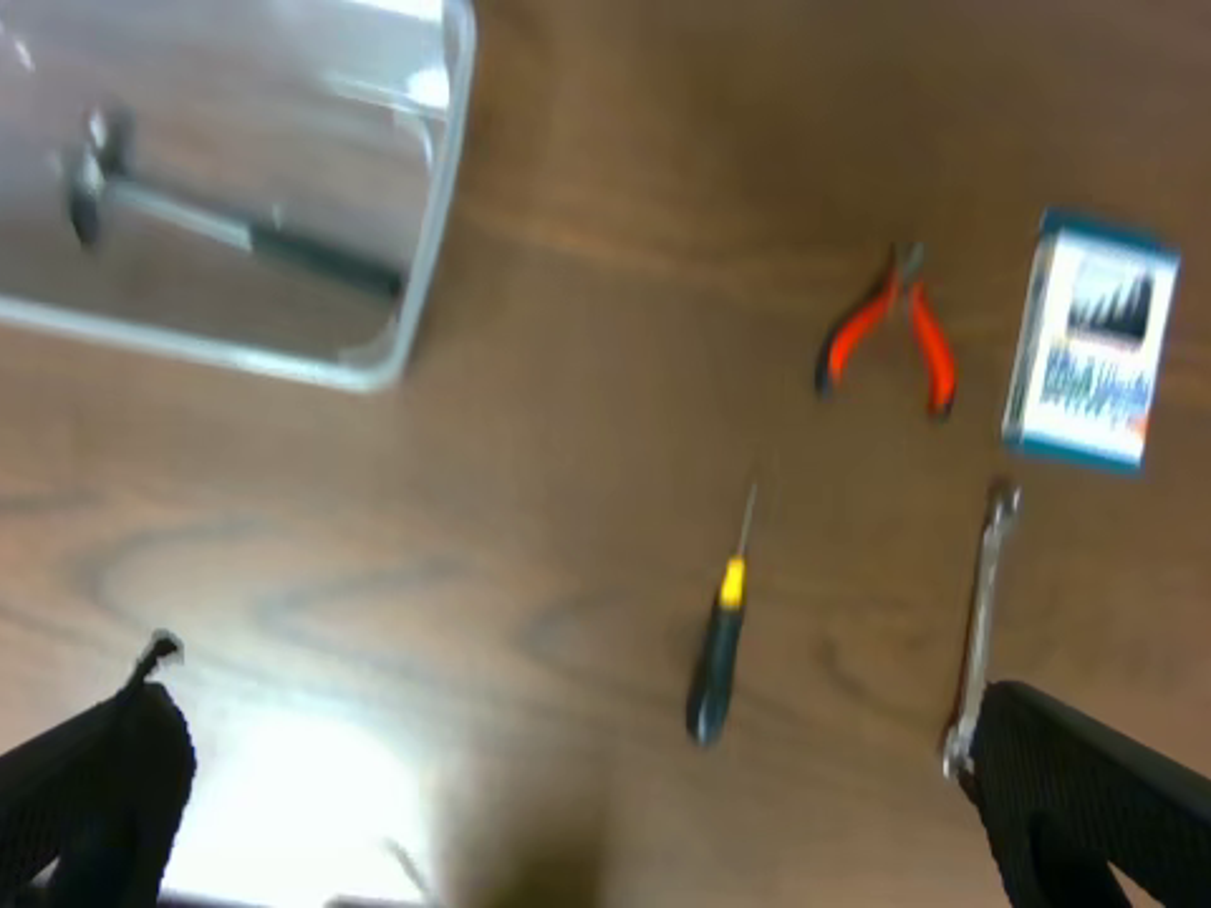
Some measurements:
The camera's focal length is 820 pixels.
<question>Checking: how far is the wrench located at x=1002, y=493 from the small screwdriver box located at x=1103, y=273? Round it. Don't use digits.</question>
<answer>fourteen centimetres</answer>
<question>Would the small screwdriver box located at x=1103, y=273 go between two walls 4 centimetres apart?</question>
<answer>no</answer>
<question>What's the camera depth reading for the small screwdriver box located at x=1103, y=273? Round it. Don't use digits.</question>
<answer>forty-seven centimetres</answer>
<question>Need the small screwdriver box located at x=1103, y=273's length. Round it. Don't use digits.</question>
<answer>fourteen centimetres</answer>
